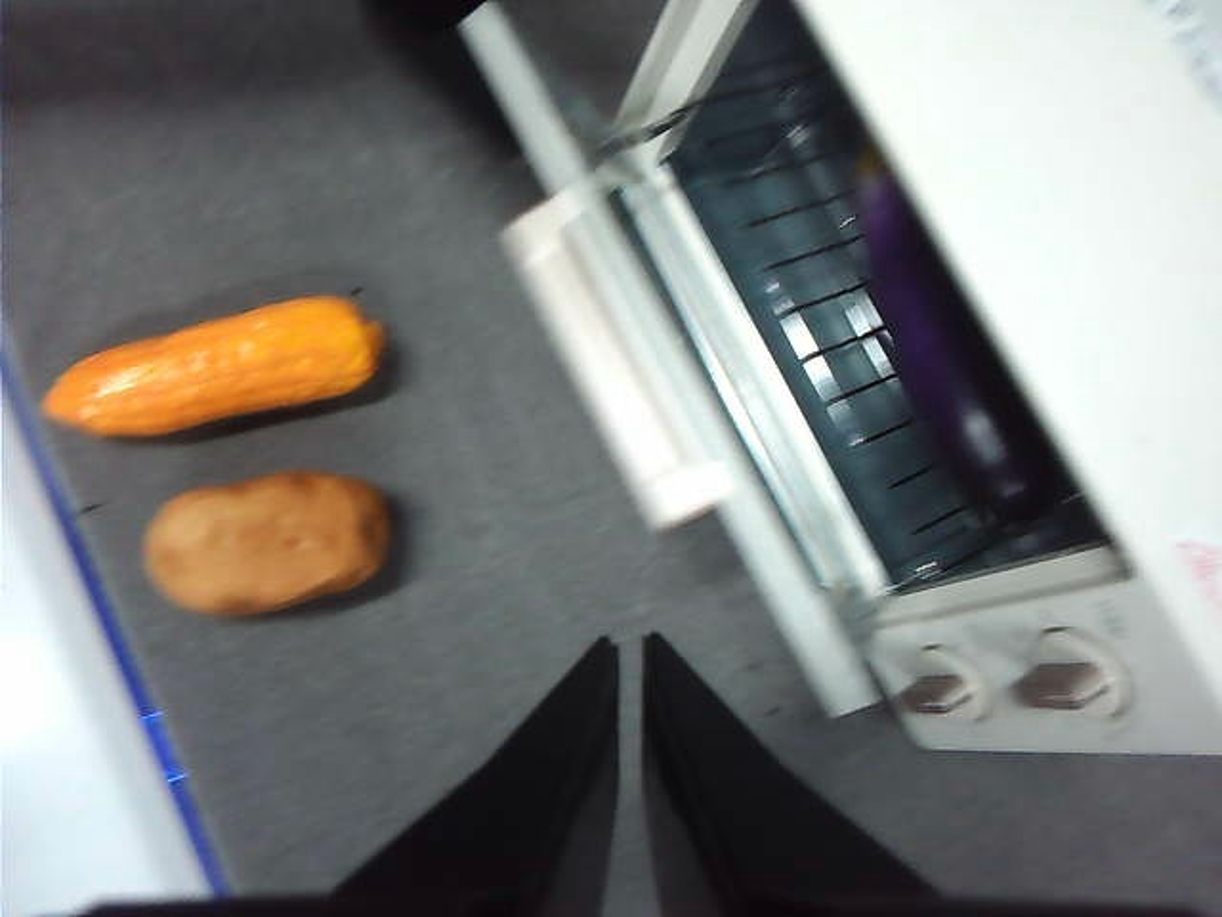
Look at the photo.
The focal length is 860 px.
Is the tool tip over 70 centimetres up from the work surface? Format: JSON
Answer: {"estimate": false}
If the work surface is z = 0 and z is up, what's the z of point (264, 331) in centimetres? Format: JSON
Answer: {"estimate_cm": 4.2}
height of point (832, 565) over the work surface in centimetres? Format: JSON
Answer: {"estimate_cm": 3.1}
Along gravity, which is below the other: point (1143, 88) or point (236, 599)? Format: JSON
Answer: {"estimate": "point (236, 599)"}
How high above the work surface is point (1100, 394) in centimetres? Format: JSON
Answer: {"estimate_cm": 20.7}
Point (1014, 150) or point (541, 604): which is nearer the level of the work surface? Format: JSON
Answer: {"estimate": "point (541, 604)"}
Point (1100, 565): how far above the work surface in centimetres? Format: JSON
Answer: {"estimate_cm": 18.8}
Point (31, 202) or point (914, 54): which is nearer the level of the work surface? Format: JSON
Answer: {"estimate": "point (31, 202)"}
